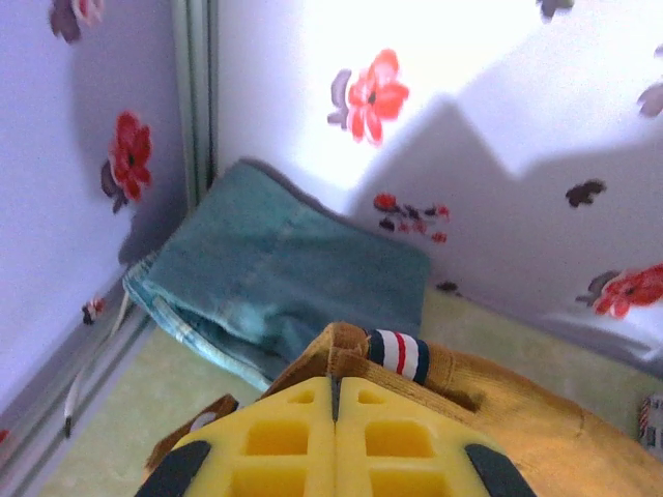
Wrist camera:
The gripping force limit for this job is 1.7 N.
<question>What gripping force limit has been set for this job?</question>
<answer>The gripping force limit is 1.7 N.</answer>
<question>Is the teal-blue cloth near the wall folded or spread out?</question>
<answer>The teal-blue cloth is folded.</answer>
<question>The folded dusty teal-blue garment at x=281, y=280 — depth? Answer in inches.</question>
<answer>19.7in</answer>
<question>Tell me if point x=57, y=57 is nearer to the camera than 22in.</question>
<answer>yep</answer>
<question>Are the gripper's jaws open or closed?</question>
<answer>They look closed.</answer>
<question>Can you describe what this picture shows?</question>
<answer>A yellow gripper is in front of a mustard-brown cloth item with a striped band, with a folded teal-blue cloth behind it in a corner with floral-patterned walls.</answer>
<question>please estimate depth for point x=230, y=191
Answer in inches.</question>
<answer>21.2in</answer>
